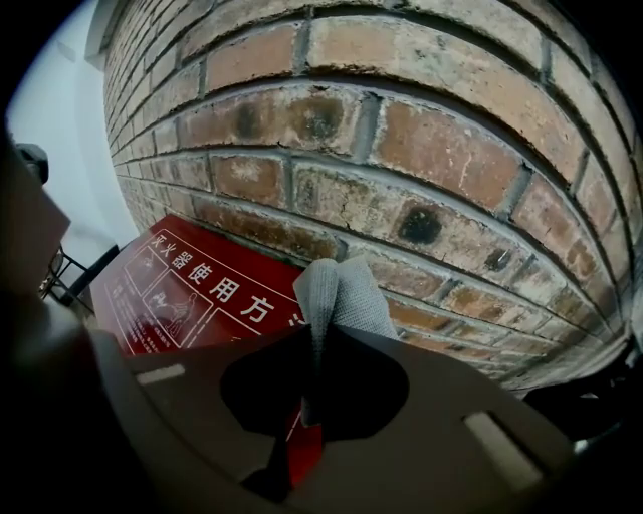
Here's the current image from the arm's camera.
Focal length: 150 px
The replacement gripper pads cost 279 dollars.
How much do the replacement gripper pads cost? 279 dollars
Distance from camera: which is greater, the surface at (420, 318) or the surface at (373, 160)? Of the surface at (420, 318) and the surface at (373, 160), the camera is farther from the surface at (420, 318).
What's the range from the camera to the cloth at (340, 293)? Looking through the camera, the cloth at (340, 293) is about 110 mm away.
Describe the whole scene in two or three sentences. A wide-angle wrist view shows a gripper holding a piece of light grey cloth in front of a weathered brick wall. Below the wall is a red surface with white Chinese writing and drawings explaining how to use a fire extinguisher. A pale wall and some dark furniture legs can be seen at the left.
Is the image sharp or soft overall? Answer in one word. Soft
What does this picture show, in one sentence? A gripper holds a light grey cloth near a red fire extinguisher instruction panel beside a brick wall.
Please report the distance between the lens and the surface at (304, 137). In this image, the depth of the surface at (304, 137) is roughly 99 mm.
